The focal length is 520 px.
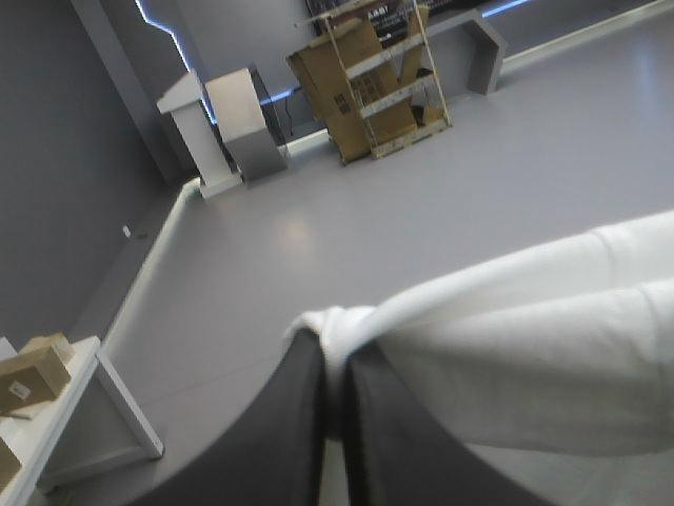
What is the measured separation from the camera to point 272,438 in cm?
7.4

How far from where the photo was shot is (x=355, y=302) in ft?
8.75

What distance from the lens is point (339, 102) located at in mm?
4836

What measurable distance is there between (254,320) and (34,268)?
1.52 meters

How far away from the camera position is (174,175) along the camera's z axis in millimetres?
6713

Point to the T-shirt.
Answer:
[527,337]

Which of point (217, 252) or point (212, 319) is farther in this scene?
point (217, 252)

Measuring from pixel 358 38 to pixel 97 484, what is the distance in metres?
3.80

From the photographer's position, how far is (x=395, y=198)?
3738mm

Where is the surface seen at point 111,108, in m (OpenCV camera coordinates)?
(-2.375, -1.275, 5.611)

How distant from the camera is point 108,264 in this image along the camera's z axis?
4.34 meters

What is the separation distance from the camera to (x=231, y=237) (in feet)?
14.18

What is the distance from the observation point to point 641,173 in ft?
9.26

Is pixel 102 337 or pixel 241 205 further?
pixel 241 205

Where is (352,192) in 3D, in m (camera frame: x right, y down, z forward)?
(0.154, -0.282, 4.207)

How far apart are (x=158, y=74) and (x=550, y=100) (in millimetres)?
4271

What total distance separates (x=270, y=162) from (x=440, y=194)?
8.651ft
